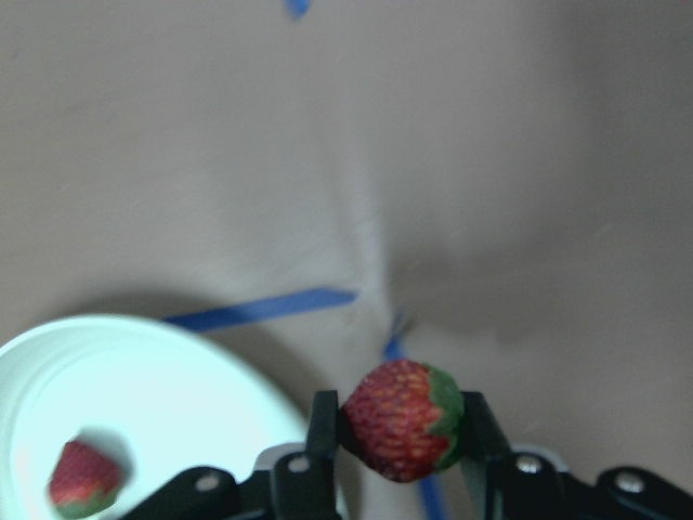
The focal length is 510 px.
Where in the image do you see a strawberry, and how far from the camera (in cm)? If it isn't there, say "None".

404,420, 13.2 centimeters

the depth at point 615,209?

20.2 centimeters

